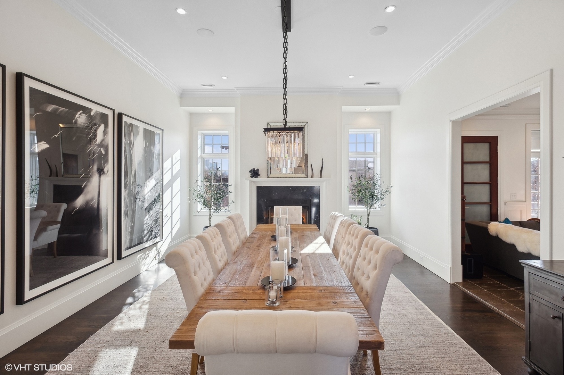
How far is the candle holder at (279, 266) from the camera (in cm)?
195.0
